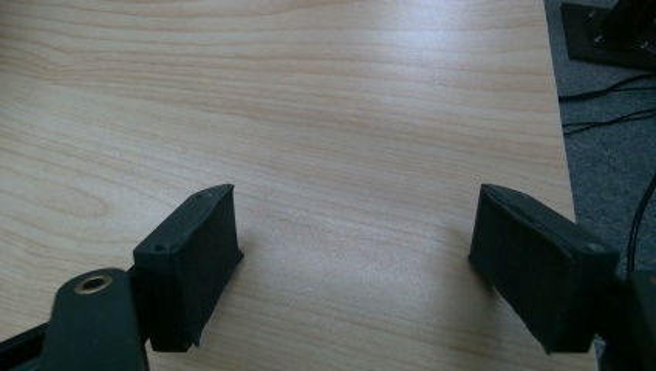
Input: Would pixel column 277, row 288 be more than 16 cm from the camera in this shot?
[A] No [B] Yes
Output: A
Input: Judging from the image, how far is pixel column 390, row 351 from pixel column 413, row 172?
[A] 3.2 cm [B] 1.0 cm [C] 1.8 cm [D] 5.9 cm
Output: D
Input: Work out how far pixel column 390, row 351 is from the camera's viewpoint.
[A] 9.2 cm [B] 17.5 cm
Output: A
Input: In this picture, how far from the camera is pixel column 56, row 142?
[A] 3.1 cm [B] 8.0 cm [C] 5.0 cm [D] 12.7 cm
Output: D
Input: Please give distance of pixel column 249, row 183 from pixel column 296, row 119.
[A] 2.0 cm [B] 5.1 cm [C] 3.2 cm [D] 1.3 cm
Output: C
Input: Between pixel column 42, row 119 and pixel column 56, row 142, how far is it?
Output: 1.5 cm
